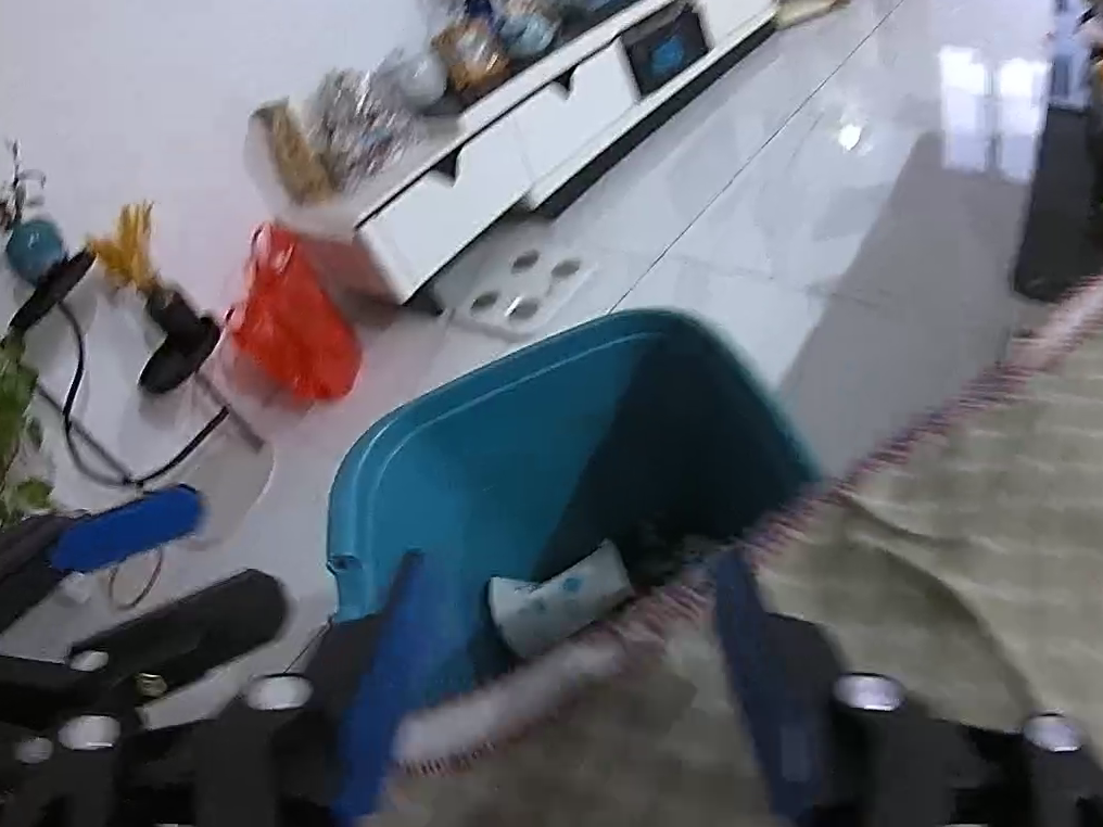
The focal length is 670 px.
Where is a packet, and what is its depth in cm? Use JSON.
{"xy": [562, 593], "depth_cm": 34.5}
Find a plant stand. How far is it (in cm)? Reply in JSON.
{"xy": [51, 293], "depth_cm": 101.8}
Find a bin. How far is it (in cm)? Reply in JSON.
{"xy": [468, 408], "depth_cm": 33.6}
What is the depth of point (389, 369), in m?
1.556
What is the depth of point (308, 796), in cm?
6.2
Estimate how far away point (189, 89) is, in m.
1.253
